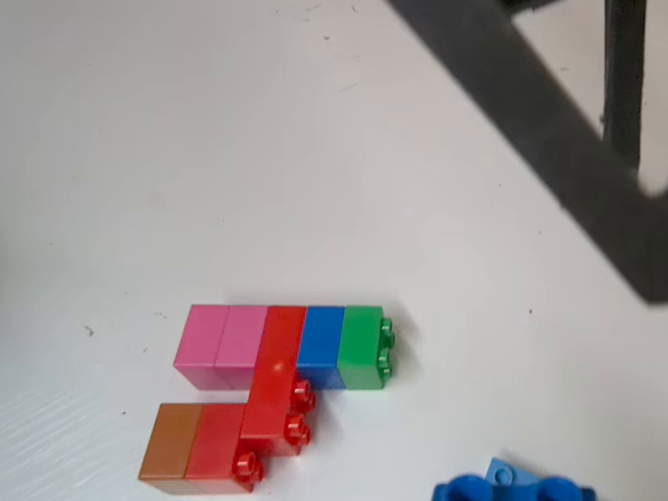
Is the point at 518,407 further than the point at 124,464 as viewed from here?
No

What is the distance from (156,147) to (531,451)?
1.020 feet

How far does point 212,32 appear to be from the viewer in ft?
1.608

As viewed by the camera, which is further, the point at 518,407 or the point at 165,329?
the point at 165,329

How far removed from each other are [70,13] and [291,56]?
0.602 feet

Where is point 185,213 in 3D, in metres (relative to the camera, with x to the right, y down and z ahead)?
(-0.086, -0.022, 0.392)

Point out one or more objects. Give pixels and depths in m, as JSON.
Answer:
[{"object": "part-built letter", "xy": [269, 390], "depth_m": 0.287}]

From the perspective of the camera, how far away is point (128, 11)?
517 mm

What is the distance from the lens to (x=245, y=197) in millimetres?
391

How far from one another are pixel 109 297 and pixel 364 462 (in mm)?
176

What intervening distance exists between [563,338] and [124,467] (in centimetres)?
23.4

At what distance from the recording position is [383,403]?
301 mm

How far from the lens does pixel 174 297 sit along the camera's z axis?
1.181 ft

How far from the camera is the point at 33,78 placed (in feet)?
1.581

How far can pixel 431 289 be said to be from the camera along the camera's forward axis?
33.1cm

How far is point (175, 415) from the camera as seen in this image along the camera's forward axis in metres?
0.290

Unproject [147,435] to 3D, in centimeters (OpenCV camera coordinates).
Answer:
(-8.6, 8.7, 32.0)
